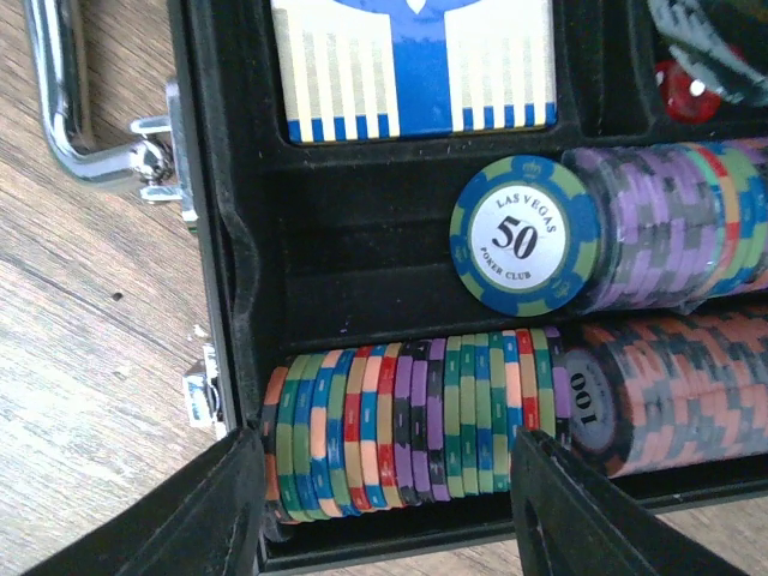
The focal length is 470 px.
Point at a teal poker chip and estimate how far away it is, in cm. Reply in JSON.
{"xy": [523, 221], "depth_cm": 11.3}
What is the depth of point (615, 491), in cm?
6.5
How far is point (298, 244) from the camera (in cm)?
12.8
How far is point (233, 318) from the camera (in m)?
0.097
